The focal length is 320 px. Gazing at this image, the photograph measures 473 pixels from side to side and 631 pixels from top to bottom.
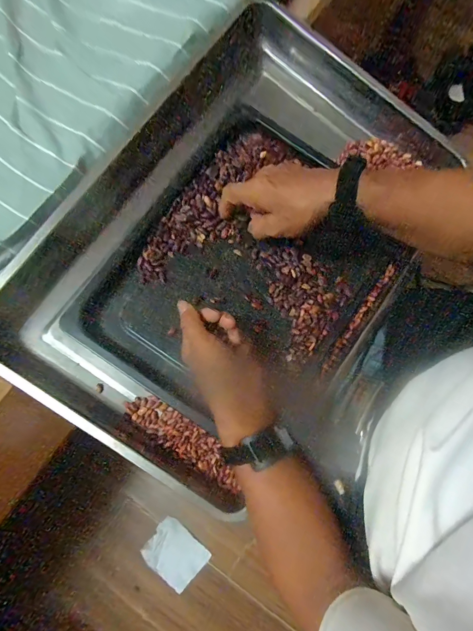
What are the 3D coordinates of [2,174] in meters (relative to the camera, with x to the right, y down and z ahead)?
(-0.277, -0.160, 0.458)

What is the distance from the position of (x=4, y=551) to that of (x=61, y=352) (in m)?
0.615

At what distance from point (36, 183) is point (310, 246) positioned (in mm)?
341

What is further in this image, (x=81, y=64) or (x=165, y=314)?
(x=81, y=64)

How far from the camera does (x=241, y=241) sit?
45.9cm

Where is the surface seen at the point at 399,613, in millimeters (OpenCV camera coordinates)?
(127, 232, 196)

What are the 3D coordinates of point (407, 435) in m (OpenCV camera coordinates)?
(0.160, 0.112, 0.263)

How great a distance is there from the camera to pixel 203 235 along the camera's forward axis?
1.515ft

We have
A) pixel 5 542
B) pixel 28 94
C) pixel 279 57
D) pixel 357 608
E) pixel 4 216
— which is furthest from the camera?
pixel 5 542

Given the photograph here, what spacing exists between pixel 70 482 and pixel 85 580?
0.809ft

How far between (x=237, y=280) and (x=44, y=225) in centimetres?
24.0

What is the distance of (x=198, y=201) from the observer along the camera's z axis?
0.463 metres

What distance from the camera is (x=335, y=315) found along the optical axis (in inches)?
16.58

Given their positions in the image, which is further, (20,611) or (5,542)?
(5,542)

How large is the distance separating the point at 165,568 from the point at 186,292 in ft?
2.288

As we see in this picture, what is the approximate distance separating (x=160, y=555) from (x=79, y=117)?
860 millimetres

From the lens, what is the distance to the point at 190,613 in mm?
690

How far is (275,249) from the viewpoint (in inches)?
17.70

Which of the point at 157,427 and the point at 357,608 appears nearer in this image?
the point at 357,608

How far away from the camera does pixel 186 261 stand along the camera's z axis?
0.455 meters

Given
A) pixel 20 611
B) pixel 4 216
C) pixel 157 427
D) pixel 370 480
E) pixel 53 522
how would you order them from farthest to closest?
pixel 53 522, pixel 20 611, pixel 4 216, pixel 157 427, pixel 370 480

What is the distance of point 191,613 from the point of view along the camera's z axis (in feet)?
2.263

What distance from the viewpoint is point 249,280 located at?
44.6 cm
